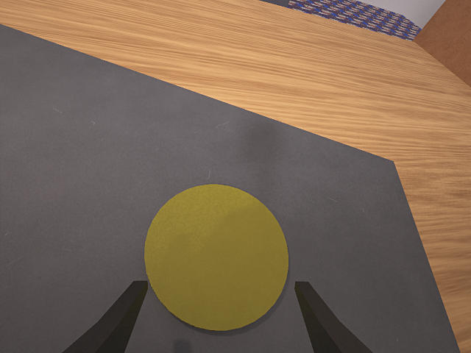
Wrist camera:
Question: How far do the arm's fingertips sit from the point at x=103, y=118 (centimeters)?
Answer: Around 18.3 cm to the point at x=103, y=118.

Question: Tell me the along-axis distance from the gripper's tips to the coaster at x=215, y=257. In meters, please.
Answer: It's 0.043 m.

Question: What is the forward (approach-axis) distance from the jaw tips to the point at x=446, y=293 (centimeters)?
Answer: Estimated 6.5 cm.

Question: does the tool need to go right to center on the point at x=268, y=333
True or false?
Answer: True

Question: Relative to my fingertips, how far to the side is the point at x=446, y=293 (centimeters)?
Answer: About 19.2 cm to the right.

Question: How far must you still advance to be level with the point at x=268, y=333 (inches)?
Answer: Approximately 0.7 in.

